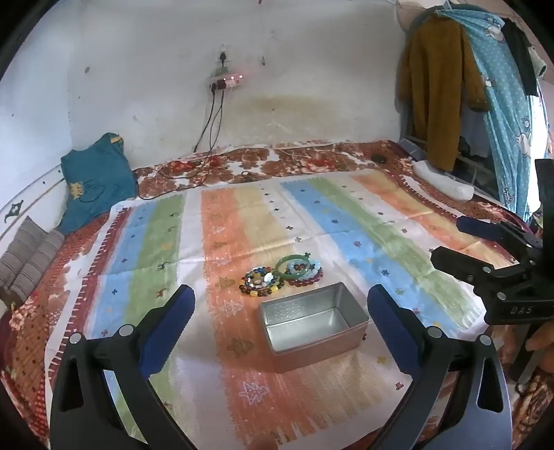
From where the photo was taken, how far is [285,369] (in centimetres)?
25.4

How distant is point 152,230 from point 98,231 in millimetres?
256

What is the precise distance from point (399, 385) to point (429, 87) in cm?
141.3

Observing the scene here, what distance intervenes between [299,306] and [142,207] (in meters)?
0.699

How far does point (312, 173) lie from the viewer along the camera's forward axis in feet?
3.147

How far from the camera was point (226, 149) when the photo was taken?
41.32 inches

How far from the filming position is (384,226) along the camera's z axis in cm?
59.3

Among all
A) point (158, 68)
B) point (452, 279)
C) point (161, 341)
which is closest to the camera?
point (161, 341)

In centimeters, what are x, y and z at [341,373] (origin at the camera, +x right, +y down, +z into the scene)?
(8.8, 21.1, 24.8)

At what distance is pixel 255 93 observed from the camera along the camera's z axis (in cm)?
93.7

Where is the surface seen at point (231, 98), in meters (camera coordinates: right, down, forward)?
(-0.253, -0.665, 0.920)

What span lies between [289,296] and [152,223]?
1.707 feet

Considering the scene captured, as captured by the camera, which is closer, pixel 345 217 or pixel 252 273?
pixel 252 273

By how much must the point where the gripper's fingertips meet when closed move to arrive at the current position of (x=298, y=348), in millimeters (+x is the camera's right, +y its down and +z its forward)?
(22, 116, 106)

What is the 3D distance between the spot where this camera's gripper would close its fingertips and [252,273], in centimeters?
31.6

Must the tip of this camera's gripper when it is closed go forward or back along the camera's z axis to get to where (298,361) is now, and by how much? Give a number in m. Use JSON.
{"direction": "forward", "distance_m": 0.122}

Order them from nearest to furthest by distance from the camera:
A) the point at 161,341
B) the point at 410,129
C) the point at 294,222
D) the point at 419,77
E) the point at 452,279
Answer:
the point at 161,341 → the point at 452,279 → the point at 294,222 → the point at 419,77 → the point at 410,129

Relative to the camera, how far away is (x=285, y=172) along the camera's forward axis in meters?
0.955

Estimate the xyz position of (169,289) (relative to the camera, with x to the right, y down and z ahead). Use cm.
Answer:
(-23.1, 12.7, 38.4)

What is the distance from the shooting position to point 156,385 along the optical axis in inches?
8.21

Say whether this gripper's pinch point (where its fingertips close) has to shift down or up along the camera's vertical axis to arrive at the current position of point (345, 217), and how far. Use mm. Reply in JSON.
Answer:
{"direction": "up", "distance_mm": 69}

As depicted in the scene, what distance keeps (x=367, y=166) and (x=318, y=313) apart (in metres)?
0.916

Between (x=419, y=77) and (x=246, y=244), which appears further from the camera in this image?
(x=419, y=77)

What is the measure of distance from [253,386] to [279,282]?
218mm

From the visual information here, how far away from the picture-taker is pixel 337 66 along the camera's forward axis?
93.5cm

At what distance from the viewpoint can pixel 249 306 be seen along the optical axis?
0.369 m

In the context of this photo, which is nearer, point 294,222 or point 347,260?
point 347,260
